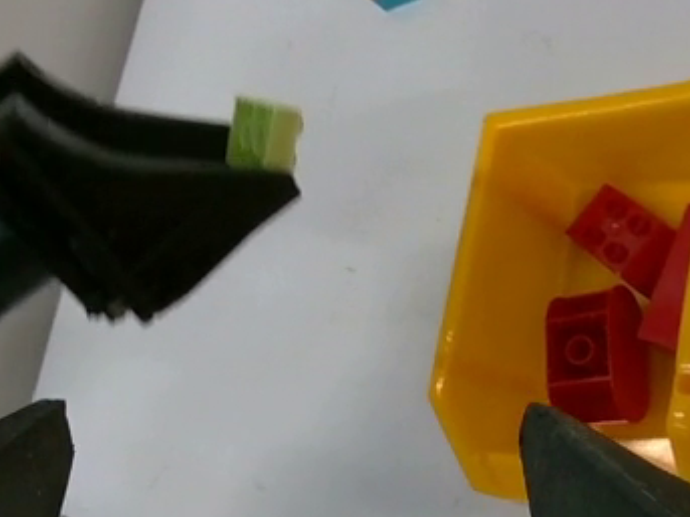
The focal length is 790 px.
How far apart are the fingertips and the pale green lego at pixel [262, 129]?
[A] 13 cm
[B] 8 cm
[C] 21 cm
[D] 5 cm
[C]
